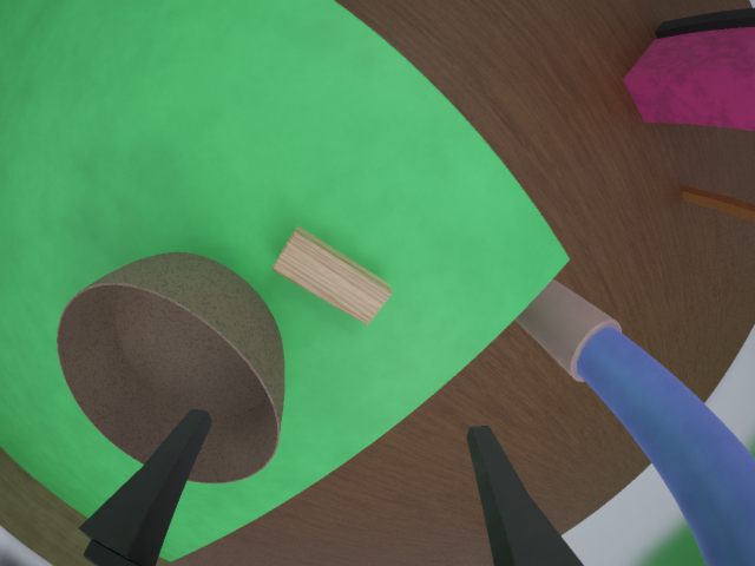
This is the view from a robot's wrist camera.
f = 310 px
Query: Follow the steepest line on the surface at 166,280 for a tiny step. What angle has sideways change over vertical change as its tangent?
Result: ~1 deg
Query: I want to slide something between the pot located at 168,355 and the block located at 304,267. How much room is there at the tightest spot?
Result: ~2.8 cm
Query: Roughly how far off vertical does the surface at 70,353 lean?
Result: ~1 deg
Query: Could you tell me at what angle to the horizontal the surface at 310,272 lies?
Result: ~0 deg
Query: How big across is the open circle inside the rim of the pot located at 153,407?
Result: ~19.4 cm
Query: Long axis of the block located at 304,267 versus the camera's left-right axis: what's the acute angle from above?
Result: ~36 deg
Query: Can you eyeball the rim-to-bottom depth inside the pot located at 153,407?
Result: ~8.6 cm
